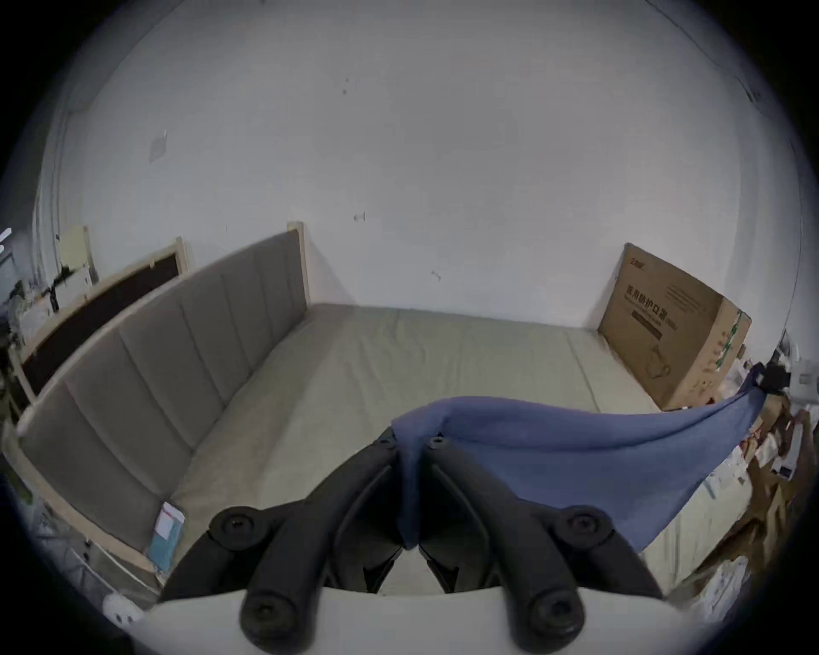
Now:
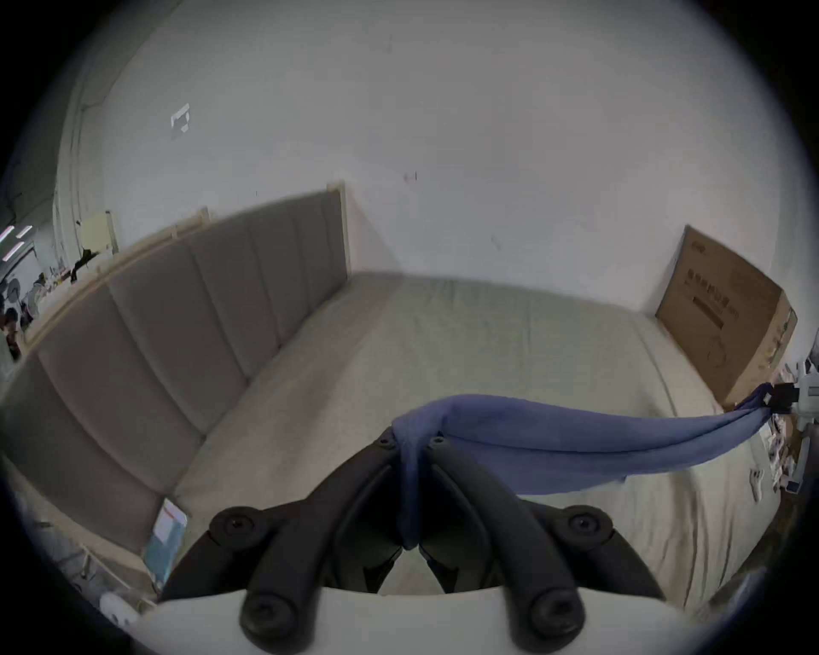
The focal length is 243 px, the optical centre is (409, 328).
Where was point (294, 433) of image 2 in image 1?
[264, 445]
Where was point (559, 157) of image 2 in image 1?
[495, 195]
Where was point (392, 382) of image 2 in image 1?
[339, 403]
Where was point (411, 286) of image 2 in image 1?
[362, 317]
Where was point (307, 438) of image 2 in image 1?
[274, 448]
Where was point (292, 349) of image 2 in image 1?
[260, 377]
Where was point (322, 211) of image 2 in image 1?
[283, 248]
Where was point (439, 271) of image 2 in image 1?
[388, 302]
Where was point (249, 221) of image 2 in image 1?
[221, 273]
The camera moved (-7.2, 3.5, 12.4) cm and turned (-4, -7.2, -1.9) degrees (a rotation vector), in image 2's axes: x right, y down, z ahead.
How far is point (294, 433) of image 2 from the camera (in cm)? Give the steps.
In image 1: (264, 445)
Lens distortion: too large to triangulate
Estimated depth ≈ 37.1 cm
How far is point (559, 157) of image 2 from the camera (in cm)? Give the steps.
In image 1: (495, 195)
Lens distortion: too large to triangulate
Estimated depth ≈ 58.8 cm
